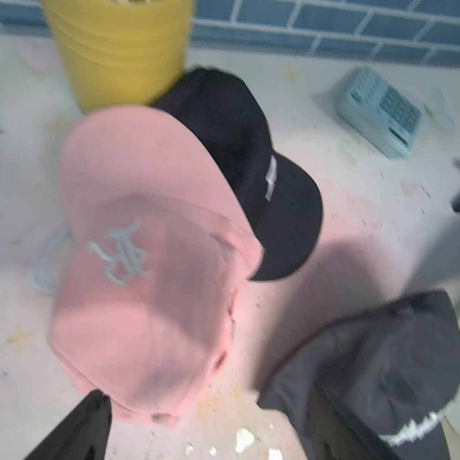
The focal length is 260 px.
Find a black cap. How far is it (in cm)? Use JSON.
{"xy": [209, 99], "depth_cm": 23.6}
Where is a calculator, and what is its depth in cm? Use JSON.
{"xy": [373, 107], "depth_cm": 37.5}
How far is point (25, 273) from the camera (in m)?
0.25
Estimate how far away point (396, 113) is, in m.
0.39
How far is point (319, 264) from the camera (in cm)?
32.1
